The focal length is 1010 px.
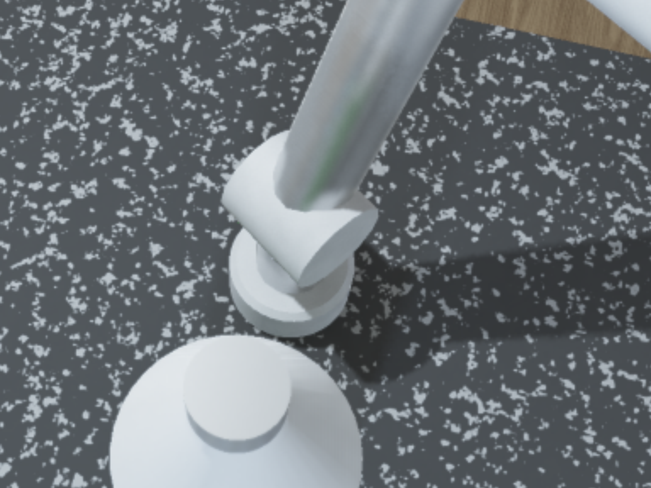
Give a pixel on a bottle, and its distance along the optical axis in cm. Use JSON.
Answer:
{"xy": [236, 475], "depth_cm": 29.7}

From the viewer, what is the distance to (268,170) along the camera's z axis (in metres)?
0.516

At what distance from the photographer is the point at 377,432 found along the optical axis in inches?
23.39

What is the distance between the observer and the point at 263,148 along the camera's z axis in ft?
1.709

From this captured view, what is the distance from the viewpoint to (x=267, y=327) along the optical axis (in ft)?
1.979

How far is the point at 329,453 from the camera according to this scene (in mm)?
326
